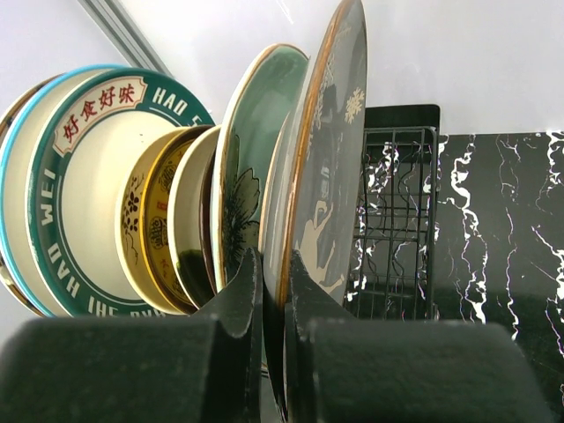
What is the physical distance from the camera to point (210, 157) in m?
0.21

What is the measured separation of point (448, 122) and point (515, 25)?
167mm

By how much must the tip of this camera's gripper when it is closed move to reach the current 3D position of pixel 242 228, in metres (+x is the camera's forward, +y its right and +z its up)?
(0.019, -0.018, 0.012)

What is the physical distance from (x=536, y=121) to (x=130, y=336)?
0.61 meters

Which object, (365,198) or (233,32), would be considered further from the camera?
(365,198)

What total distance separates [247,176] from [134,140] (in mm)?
139

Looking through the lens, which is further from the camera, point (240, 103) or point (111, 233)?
point (111, 233)

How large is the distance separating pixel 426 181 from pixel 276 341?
1.589ft

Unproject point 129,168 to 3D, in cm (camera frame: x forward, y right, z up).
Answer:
(22.9, -10.3, 3.1)

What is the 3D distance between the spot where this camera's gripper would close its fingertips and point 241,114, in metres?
0.07

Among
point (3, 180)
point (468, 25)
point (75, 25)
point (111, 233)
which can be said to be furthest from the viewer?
point (75, 25)

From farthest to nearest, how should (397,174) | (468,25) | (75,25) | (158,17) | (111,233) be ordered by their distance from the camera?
1. (397,174)
2. (158,17)
3. (75,25)
4. (468,25)
5. (111,233)

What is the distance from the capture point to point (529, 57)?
1.328 feet

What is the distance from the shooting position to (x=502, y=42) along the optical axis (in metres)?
0.39

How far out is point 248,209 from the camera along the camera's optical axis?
16.9cm

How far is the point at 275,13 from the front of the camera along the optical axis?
417 mm

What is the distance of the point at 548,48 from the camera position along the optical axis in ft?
1.28

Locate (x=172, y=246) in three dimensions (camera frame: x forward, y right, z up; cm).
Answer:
(20.5, -6.6, -1.9)

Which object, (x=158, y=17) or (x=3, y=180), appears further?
(x=158, y=17)

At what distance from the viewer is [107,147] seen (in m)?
0.24

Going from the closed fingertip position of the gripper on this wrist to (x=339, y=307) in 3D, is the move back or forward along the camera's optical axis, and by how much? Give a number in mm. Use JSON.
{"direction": "back", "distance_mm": 64}

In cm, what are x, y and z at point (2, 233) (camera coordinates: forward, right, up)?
(18.1, -15.0, -1.0)

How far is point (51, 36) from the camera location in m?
0.39

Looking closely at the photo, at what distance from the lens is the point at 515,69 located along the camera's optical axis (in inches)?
16.59

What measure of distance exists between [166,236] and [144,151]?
64mm

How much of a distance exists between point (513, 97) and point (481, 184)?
0.404 feet

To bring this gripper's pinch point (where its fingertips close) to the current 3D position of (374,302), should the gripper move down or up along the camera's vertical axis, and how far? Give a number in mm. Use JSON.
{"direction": "down", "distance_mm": 102}
